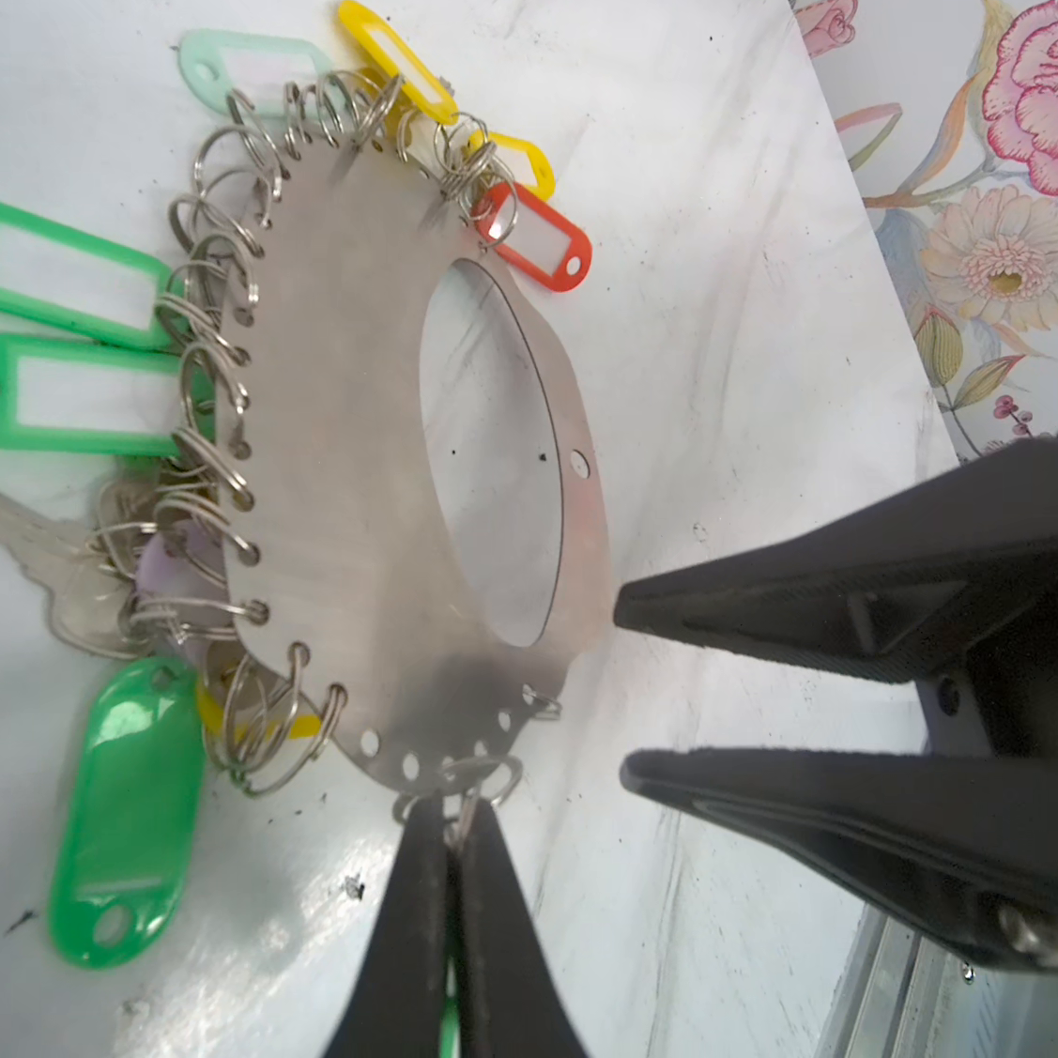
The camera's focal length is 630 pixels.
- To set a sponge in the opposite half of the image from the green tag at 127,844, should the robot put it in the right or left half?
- right
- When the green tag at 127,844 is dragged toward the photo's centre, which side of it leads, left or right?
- right
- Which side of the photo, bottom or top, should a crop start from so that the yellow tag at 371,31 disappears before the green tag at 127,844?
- top
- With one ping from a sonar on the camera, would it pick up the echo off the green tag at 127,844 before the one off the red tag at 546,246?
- yes
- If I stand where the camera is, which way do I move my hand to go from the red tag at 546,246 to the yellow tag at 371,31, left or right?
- left
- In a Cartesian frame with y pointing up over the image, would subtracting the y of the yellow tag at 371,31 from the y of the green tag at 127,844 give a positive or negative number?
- negative
